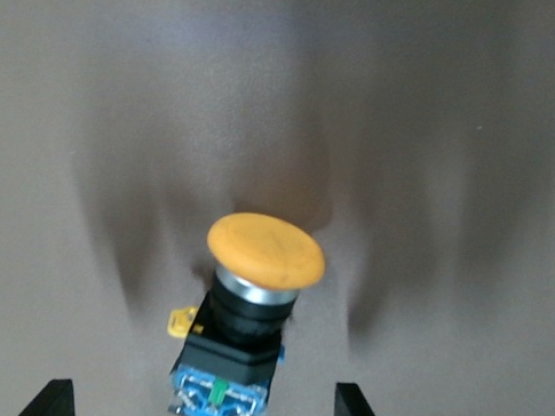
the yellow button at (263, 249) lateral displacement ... Right by 19mm
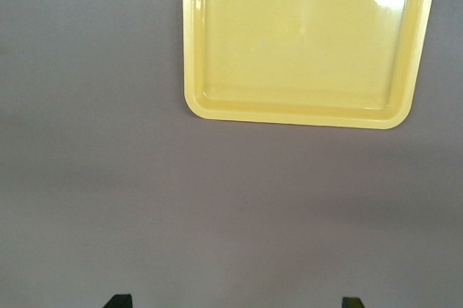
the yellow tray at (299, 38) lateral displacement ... Right by 66mm
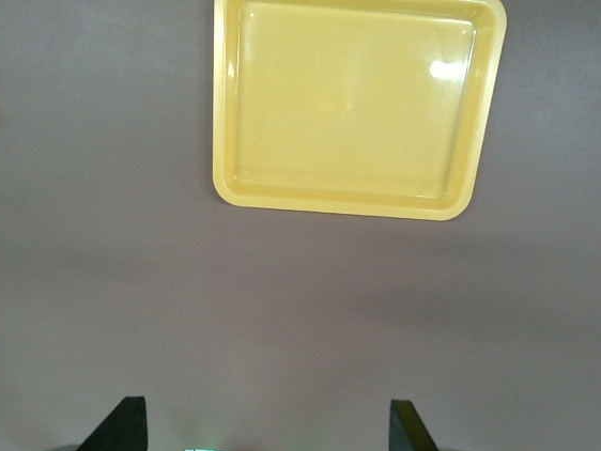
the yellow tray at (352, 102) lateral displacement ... Right by 82mm
